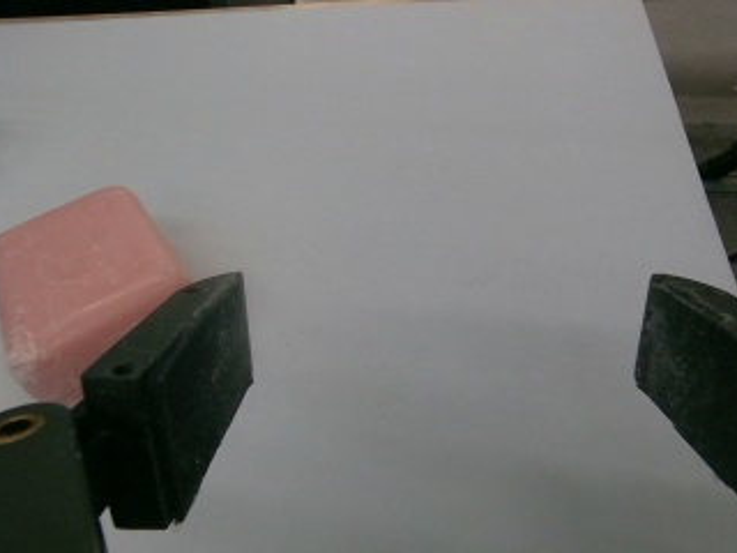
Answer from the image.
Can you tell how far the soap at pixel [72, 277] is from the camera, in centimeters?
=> That's 15.8 centimeters.
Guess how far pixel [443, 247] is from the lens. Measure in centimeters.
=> It's 18.7 centimeters away.
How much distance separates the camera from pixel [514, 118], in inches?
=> 9.7 inches or so.
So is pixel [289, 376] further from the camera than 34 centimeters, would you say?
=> Nope
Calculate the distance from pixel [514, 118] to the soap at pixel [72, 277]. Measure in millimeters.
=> Roughly 203 millimeters.
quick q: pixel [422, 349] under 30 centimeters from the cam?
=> Yep
